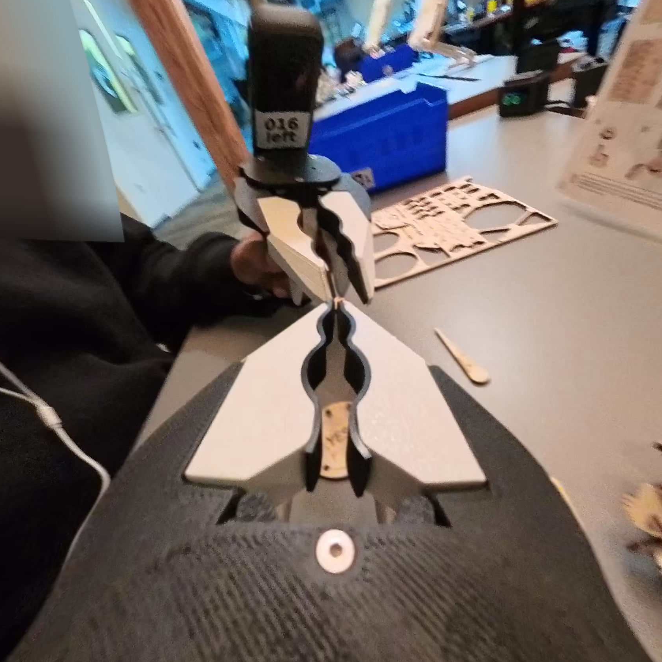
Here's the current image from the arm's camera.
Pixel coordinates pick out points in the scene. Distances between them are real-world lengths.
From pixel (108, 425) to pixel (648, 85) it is 48.6 centimeters.
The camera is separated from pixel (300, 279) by 17.8 centimeters.
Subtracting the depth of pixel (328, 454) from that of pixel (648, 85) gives 3.5 centimeters.
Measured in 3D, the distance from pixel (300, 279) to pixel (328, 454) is 11.0 centimeters.
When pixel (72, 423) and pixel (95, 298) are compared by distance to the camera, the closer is pixel (72, 423).
